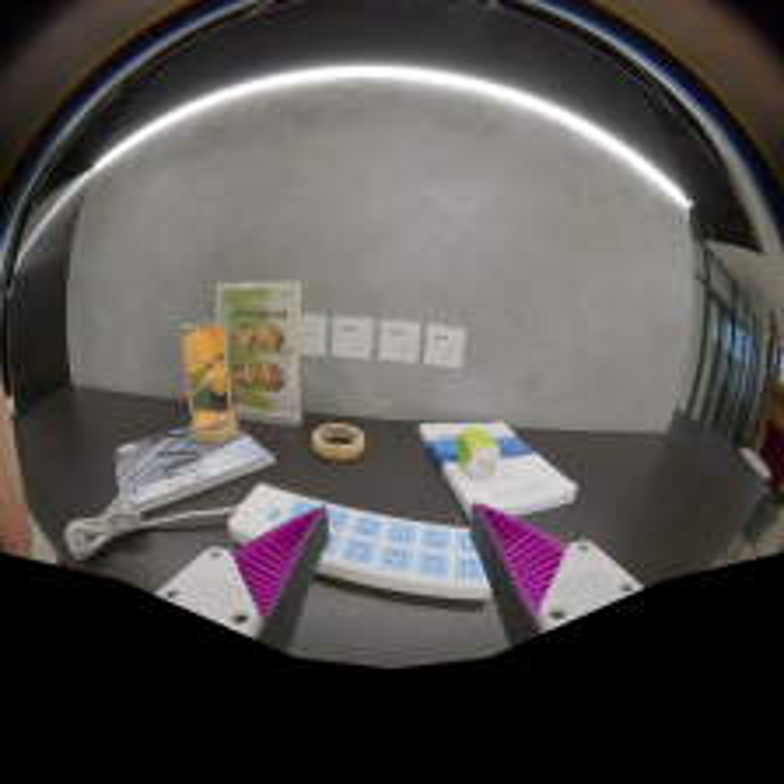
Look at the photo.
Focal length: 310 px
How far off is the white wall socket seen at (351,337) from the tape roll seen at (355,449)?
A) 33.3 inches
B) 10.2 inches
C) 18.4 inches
B
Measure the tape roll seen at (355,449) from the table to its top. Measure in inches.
1.1 inches.
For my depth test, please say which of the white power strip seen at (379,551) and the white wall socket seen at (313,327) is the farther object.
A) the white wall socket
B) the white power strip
A
